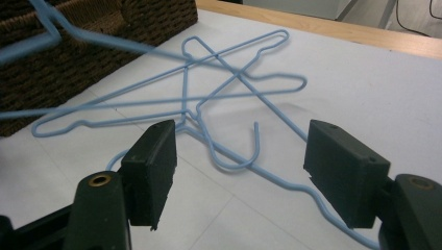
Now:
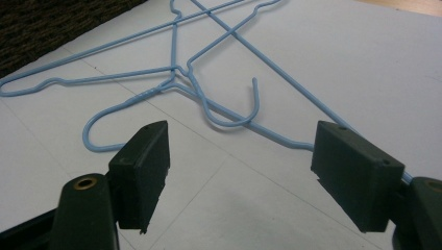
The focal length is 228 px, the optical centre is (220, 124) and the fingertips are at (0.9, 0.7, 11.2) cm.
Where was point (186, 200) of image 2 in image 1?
[194, 238]
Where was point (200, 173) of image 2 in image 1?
[207, 212]
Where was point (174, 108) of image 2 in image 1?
[184, 150]
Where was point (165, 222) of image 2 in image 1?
out of view
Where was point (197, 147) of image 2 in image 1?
[204, 187]
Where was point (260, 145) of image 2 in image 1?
[260, 186]
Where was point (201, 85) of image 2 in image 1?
[208, 128]
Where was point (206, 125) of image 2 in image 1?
[213, 166]
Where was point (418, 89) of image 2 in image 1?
[408, 131]
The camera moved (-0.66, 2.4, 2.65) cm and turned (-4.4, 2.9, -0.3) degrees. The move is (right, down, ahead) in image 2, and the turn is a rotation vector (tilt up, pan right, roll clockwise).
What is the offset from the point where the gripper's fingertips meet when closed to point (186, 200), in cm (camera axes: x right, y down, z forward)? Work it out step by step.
Same point in image 1: (194, 238)
Lens distortion: small, but there's too little parallax to triangulate reliably
Estimated depth ≈ 16.1 cm
Right of the camera = (x − centre x) × depth / focal length = (186 − 220) × 16.1 / 228 = -2.4 cm
Down from the camera = (y − centre y) × depth / focal length = (200 − 124) × 16.1 / 228 = 5.4 cm
From the fingertips = (right, down, depth) − fingertips = (-2.4, 5.4, 16.1) − (0.9, 0.7, 11.2) = (-3.3, 4.7, 4.9) cm
Would closing now pinch that exact spot? no
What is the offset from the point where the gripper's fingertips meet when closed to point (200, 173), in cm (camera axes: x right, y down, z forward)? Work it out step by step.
Same point in image 1: (207, 212)
Lens distortion: small
Corrected for the turn = (207, 212) rotated by (4.4, -2.9, 0.3) degrees = (195, 193)
Parallax in y = 193 − 173 = 20 px
Pixels from centre = 193 − 124 = 69 px
Depth = (focal length × move down − pixels from centre × move ahead) / parallax = (228 × 2.4 − 69 × 2.65) / 20 = (547.2 − 182.85) / 20 = 364.35 / 20 = 18.2 cm
Right of the camera = (x − centre x) × depth / focal length = (200 − 220) × 18.2 / 228 = -1.6 cm
Down from the camera = (y − centre y) × depth / focal length = (173 − 124) × 18.2 / 228 = 3.9 cm
From the fingertips = (right, down, depth) − fingertips = (-1.6, 3.9, 18.2) − (0.9, 0.7, 11.2) = (-2.5, 3.2, 7.0) cm
Would closing now pinch that exact spot? no
